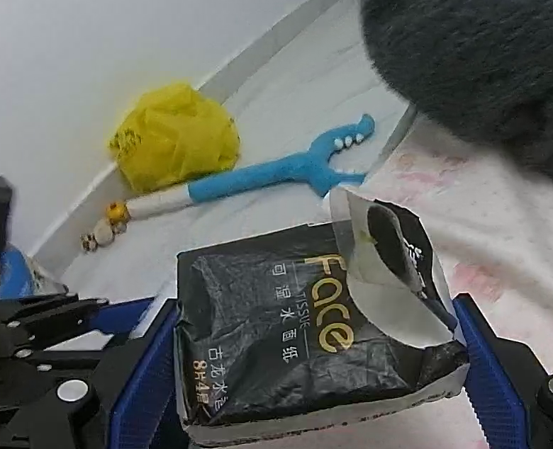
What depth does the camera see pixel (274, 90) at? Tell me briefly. The camera is separated from pixel (274, 90) by 132.0 cm.
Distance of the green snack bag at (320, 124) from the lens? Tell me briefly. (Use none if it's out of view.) none
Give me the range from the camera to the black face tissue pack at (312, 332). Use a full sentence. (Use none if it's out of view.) From the viewpoint of this photo, the black face tissue pack at (312, 332) is 10.2 cm away.
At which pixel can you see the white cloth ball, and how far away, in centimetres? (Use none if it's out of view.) none
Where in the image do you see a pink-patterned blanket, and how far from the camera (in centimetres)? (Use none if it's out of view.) (532, 318), 17.3 cm
